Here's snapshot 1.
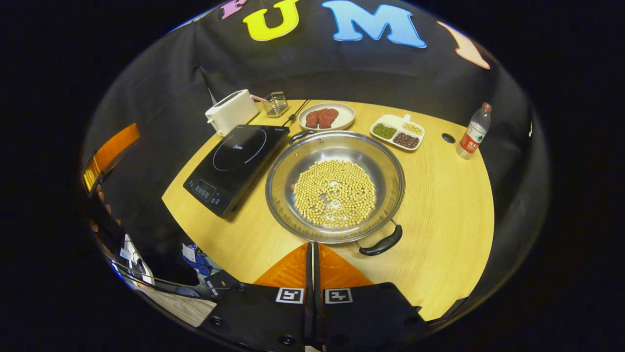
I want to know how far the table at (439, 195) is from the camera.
27.8 cm

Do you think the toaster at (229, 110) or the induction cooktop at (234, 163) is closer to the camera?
The induction cooktop

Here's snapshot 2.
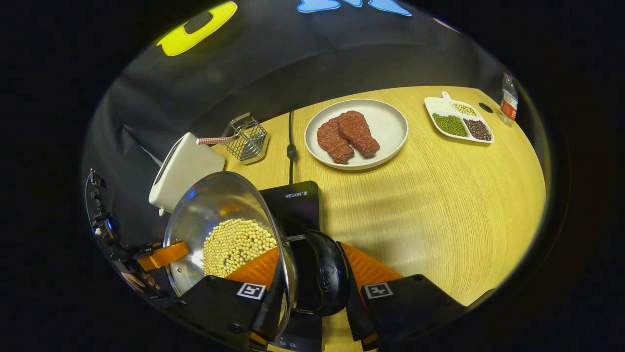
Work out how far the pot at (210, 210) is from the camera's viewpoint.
20.8 cm

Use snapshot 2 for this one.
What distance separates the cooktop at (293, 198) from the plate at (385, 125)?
24.2 cm

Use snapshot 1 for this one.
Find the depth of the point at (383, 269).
22.4 cm

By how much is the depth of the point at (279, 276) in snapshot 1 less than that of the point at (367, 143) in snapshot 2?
16.4 cm

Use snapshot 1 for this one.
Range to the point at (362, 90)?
52.9 cm

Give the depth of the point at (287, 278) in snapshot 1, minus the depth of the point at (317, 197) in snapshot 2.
-11.2 cm

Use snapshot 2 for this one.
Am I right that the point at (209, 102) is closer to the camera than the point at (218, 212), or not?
No

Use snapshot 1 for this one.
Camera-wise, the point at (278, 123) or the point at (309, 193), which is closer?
The point at (309, 193)

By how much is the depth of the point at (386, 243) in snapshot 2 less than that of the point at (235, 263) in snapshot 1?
9.2 cm

